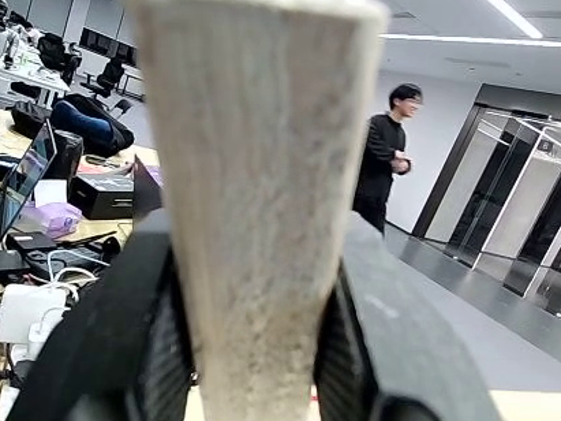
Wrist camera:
Of the point at (40, 339) and the point at (354, 268), which sits deeper in the scene?
=> the point at (40, 339)
How far back from the lens is the wooden leg seen at (260, 136) (inches)?
=> 2.1 in
